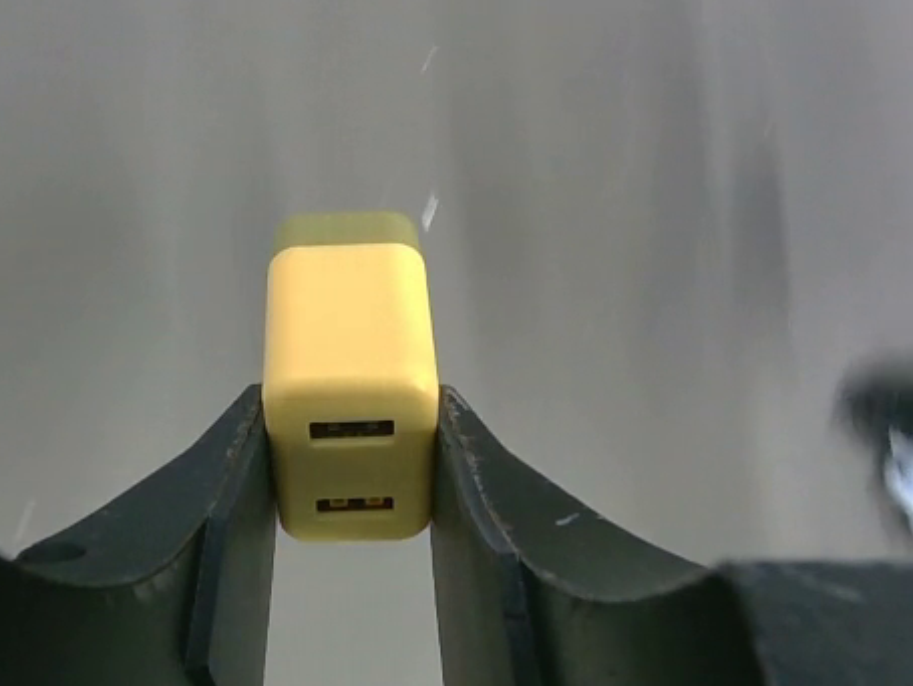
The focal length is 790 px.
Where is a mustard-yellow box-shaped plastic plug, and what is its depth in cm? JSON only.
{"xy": [348, 375], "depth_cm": 11.8}
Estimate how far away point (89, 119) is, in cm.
22.4
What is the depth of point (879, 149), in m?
0.361
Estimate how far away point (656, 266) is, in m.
0.309
